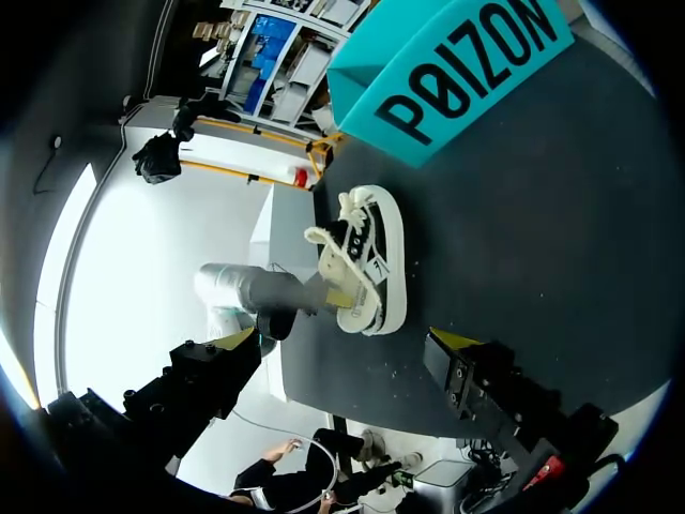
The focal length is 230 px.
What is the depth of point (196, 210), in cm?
162.3
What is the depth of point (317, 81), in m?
1.655
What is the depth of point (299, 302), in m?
0.370
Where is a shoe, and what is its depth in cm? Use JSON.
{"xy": [362, 256], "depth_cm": 32.5}
